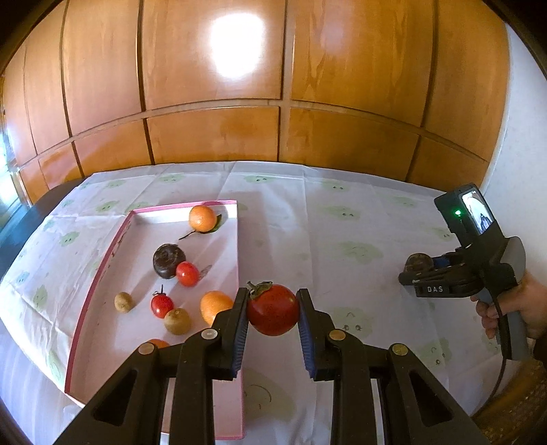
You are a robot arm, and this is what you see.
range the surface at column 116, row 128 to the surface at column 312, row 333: 710 mm.
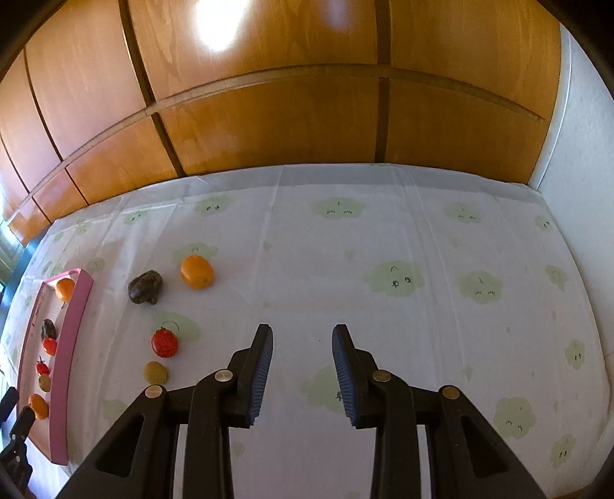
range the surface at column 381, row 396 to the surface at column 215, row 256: 241 mm.
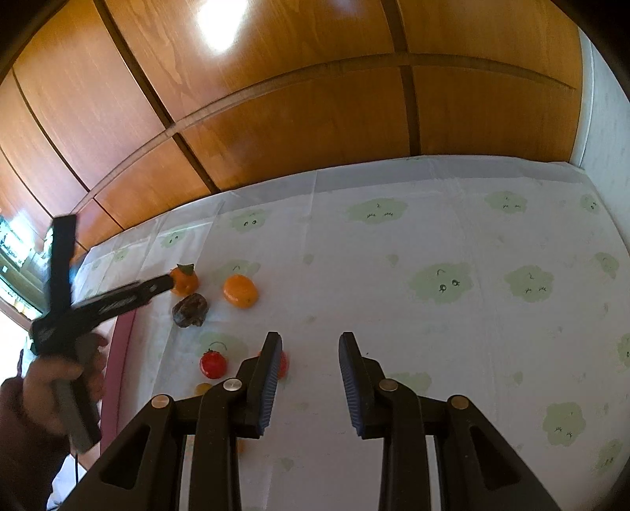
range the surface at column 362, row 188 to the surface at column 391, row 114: 132 mm.
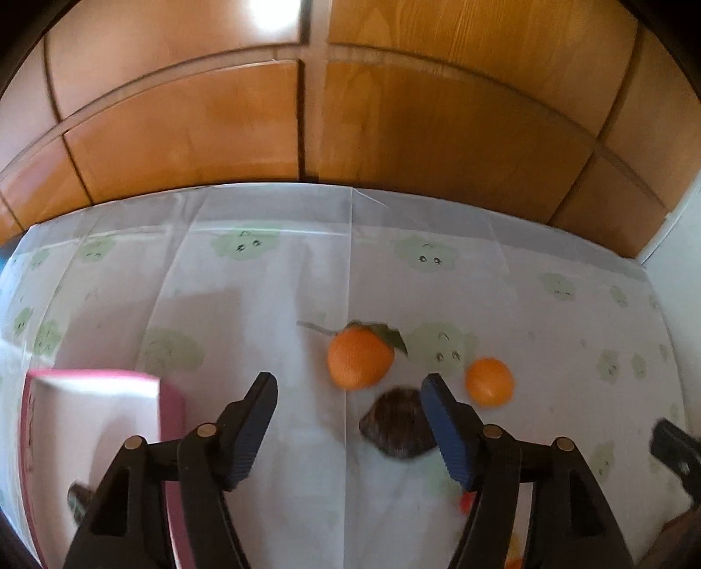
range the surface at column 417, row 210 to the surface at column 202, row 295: 229 mm.
